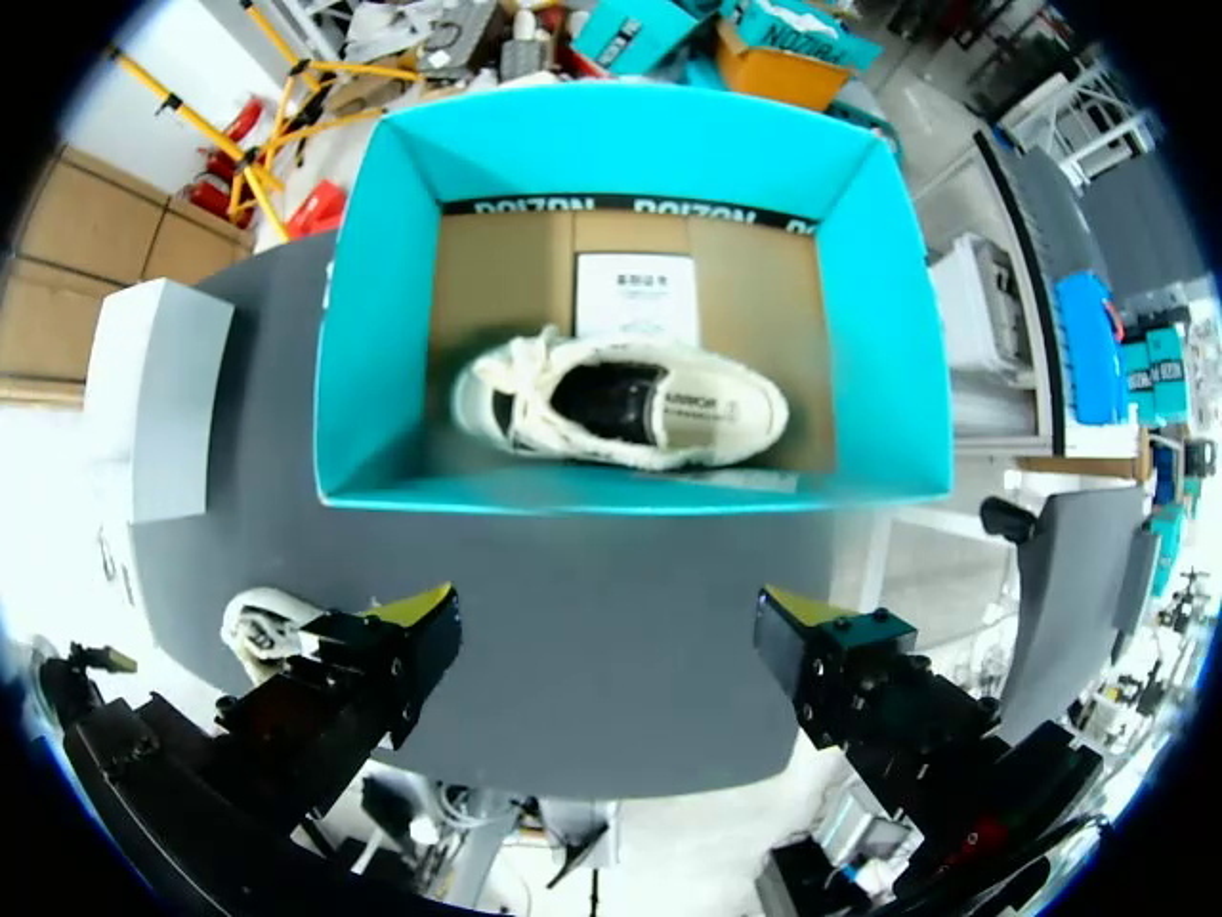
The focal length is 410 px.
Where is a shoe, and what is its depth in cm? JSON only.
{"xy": [642, 402], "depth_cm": 26.3}
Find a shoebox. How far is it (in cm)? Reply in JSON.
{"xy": [468, 234], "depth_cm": 33.7}
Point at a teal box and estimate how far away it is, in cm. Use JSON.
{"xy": [434, 153], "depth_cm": 24.3}
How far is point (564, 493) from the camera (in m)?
0.222
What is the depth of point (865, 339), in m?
0.285
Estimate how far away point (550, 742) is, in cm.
35.0
